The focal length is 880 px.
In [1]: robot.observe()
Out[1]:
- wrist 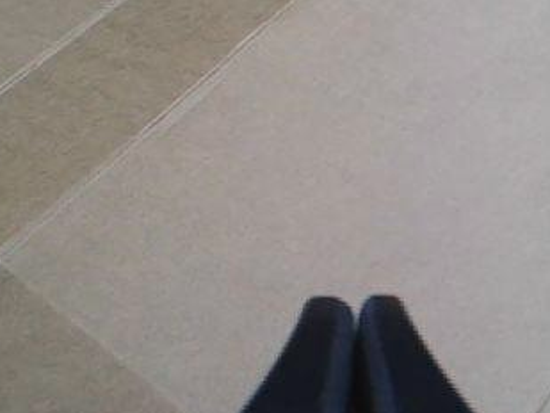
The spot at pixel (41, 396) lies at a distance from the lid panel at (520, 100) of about 21.2 centimetres.
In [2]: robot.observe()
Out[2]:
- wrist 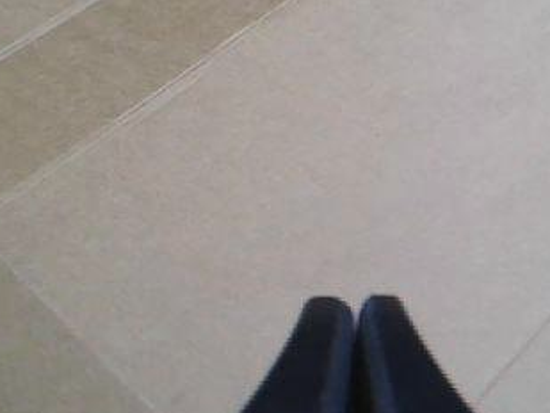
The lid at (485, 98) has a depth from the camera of 36.3 centimetres.
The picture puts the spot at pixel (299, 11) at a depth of 40.9 centimetres.
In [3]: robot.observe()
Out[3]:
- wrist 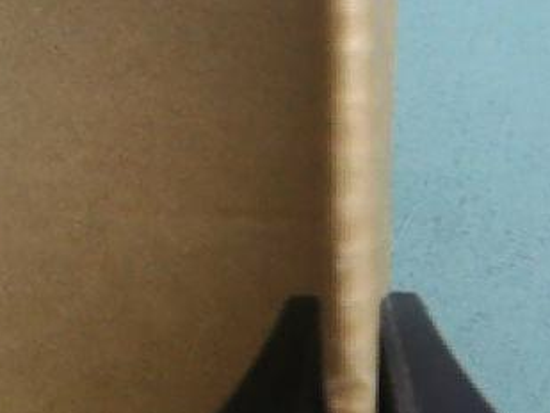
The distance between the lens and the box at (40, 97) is 17.3 centimetres.
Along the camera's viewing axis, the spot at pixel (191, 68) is 16.9 centimetres out.
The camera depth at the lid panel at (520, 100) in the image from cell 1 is 35.4 centimetres.
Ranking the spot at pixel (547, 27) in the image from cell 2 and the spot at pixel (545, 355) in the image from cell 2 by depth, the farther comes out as the spot at pixel (547, 27) in the image from cell 2.
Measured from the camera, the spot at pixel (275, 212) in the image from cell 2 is 33.5 centimetres away.
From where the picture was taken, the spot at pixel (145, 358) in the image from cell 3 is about 18.3 centimetres away.
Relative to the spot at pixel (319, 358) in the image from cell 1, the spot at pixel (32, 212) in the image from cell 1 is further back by 26.0 centimetres.
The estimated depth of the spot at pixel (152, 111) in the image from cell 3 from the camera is 17.2 centimetres.
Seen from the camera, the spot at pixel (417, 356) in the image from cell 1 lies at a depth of 10.1 centimetres.
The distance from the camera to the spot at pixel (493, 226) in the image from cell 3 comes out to 37.3 centimetres.
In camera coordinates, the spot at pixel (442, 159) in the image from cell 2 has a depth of 34.4 centimetres.
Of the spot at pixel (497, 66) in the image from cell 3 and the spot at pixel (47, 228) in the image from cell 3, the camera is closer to the spot at pixel (47, 228) in the image from cell 3.
